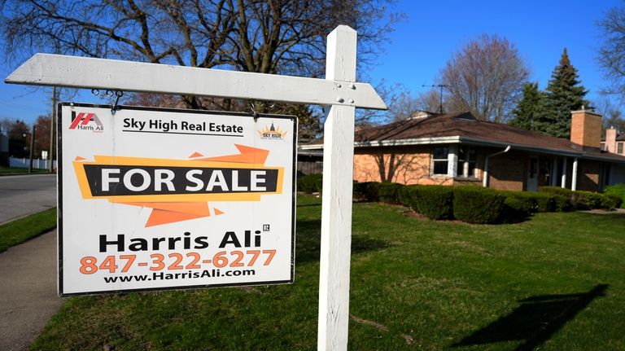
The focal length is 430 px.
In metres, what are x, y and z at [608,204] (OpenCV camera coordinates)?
(12.66, 1.22, 18.34)

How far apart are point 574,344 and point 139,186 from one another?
14.0 feet

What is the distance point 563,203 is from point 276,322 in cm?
1538

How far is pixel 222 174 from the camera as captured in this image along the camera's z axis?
209 centimetres

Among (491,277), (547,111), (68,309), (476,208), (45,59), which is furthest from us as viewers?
(547,111)

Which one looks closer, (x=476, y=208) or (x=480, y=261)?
(x=480, y=261)

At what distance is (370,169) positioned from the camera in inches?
878

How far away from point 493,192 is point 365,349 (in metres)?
10.7

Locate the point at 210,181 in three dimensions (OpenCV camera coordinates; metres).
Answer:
(-0.49, 0.03, 2.08)

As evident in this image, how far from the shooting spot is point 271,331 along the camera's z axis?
4242mm

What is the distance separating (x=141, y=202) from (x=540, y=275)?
6.65 metres

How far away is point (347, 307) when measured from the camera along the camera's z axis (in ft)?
7.52

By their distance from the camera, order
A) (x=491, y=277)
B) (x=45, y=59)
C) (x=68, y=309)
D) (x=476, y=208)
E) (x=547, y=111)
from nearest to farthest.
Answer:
(x=45, y=59) → (x=68, y=309) → (x=491, y=277) → (x=476, y=208) → (x=547, y=111)

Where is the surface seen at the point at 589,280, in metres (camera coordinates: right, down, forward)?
(4.25, 1.61, 6.58)

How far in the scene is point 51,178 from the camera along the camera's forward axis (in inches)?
1481

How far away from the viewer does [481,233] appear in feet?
36.4

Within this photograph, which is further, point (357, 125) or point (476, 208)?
point (357, 125)

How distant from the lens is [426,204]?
13602 mm

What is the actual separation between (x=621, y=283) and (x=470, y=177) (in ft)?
36.4

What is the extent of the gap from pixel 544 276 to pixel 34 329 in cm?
685

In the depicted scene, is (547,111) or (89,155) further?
(547,111)

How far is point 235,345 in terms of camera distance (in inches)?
153

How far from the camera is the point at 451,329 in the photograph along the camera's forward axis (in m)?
4.44
